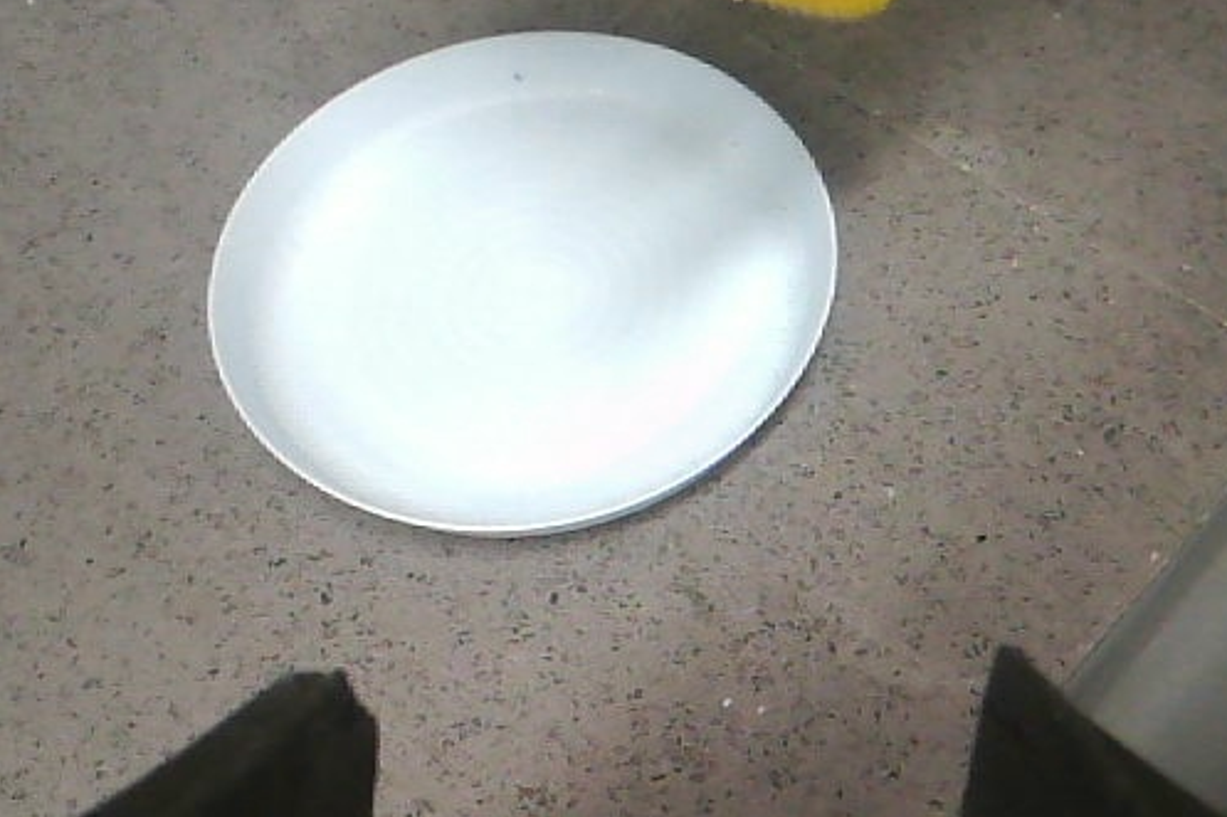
the plate real width:
7.2 inches
